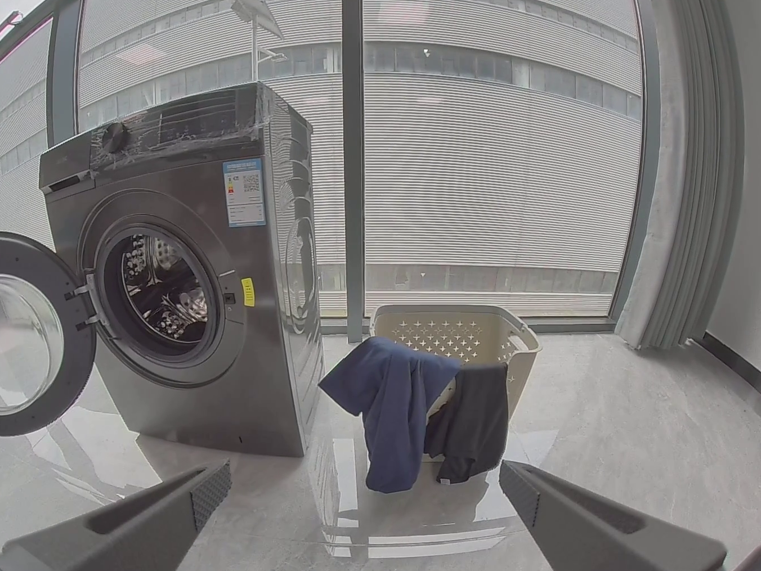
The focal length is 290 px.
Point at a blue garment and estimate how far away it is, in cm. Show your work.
Pixel: (384, 381)
Opposite edges: (322, 389), (425, 429)
Apparent size = √((425 − 322)² + (429 − 389)²) = 110 px
Actual size ≈ 22.7 cm
Depth = focal length × actual size ÷ apparent size = 290 × 22.7 ÷ 110 = 59.8 cm
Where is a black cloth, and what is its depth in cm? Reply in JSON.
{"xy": [467, 429], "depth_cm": 58.2}
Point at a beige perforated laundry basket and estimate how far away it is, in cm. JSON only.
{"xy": [471, 333], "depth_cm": 80.5}
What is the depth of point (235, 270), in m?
0.501
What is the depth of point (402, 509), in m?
0.595
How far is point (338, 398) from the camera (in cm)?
59.9
